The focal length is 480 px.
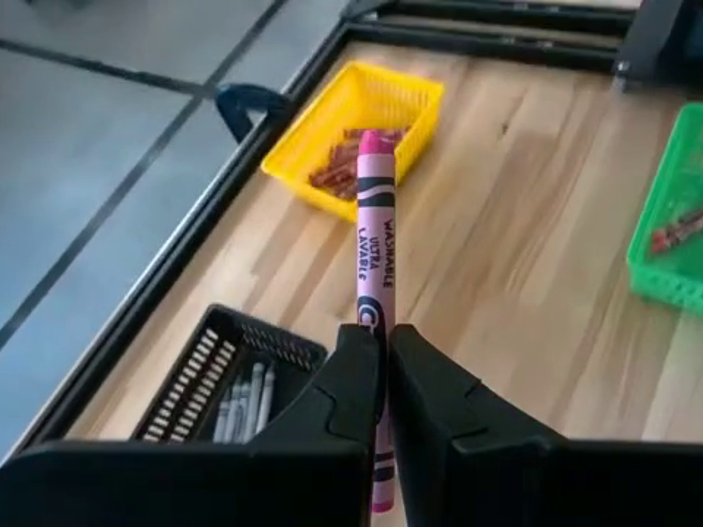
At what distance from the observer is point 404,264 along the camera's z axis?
417mm

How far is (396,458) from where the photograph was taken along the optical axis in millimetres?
88

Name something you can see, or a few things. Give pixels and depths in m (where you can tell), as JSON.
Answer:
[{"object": "yellow bin", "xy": [365, 125]}, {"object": "black bin", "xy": [224, 382], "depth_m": 0.395}, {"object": "pink crayon", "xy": [371, 251], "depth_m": 0.102}]

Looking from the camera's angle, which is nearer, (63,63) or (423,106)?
(423,106)

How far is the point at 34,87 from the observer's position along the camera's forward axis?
8.274 feet

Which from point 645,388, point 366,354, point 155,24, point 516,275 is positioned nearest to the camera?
point 366,354

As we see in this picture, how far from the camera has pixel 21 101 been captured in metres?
2.478

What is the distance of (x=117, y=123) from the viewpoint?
2.144 meters

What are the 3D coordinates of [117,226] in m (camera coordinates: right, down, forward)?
(-0.898, -0.143, 1.793)

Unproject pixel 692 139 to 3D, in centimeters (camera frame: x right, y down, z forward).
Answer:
(26.4, -9.6, 37.3)

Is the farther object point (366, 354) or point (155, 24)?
point (155, 24)

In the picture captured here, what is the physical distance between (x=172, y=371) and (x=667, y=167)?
40.5 centimetres

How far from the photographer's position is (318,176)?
1.570ft

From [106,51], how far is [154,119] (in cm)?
78.6

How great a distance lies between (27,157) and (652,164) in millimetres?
2575

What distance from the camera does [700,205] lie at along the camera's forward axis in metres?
0.371

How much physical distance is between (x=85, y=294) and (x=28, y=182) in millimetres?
828

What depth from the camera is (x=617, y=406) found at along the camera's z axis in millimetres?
322
